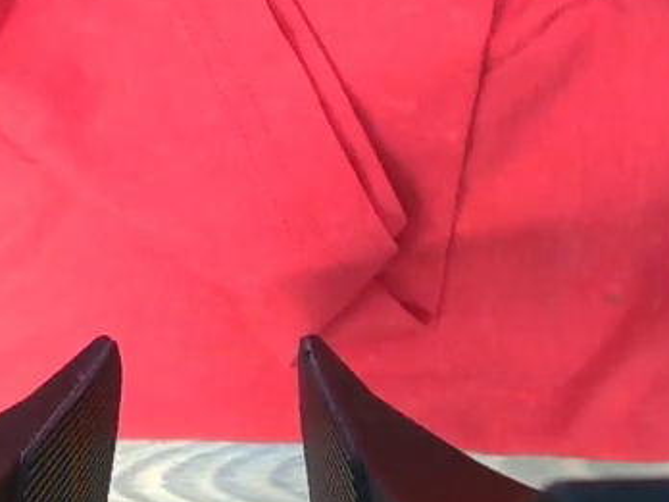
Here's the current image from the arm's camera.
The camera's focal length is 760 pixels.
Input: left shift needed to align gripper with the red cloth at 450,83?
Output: Nope.
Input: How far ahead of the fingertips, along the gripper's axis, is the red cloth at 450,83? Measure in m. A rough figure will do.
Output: 0.06 meters.
